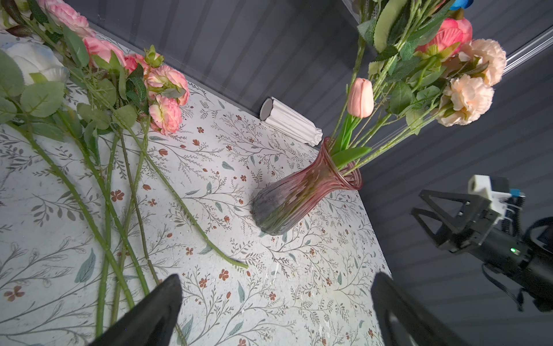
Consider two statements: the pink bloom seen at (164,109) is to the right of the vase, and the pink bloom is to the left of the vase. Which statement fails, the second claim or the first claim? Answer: the first claim
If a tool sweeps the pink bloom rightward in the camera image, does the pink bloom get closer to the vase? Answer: yes
